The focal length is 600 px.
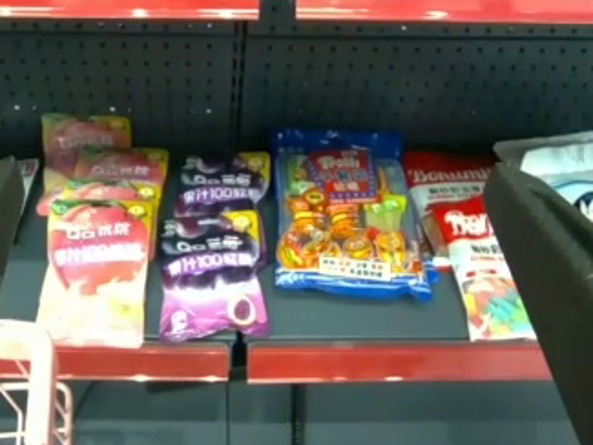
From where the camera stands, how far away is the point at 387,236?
668 mm

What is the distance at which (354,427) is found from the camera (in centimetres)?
96.1

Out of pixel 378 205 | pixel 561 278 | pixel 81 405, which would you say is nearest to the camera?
pixel 561 278

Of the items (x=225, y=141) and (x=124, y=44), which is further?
(x=225, y=141)

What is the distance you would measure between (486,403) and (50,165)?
78.3 cm

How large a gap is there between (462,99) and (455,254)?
0.687 feet

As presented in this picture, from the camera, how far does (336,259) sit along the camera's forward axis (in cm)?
63.8

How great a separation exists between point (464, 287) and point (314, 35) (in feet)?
1.040

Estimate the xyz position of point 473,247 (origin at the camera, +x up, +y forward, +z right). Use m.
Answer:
(-0.027, 0.670, 0.186)

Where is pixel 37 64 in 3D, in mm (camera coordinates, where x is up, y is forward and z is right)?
(180, 643, -296)

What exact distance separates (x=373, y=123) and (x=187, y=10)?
1.628 ft

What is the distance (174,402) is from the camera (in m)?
0.913

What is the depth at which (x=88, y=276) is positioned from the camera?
592 millimetres

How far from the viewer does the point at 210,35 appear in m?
0.648

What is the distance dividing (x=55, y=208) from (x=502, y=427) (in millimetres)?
784

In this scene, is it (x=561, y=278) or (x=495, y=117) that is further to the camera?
(x=495, y=117)

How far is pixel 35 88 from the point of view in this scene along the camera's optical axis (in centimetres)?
66.6

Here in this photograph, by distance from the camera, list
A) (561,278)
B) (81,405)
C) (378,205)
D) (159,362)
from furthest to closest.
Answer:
(81,405), (378,205), (159,362), (561,278)

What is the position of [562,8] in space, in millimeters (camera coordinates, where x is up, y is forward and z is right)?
(110, 323, 135)

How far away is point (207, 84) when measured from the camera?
2.277ft

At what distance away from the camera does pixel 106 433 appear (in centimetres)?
86.8

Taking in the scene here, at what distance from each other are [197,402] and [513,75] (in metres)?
0.638
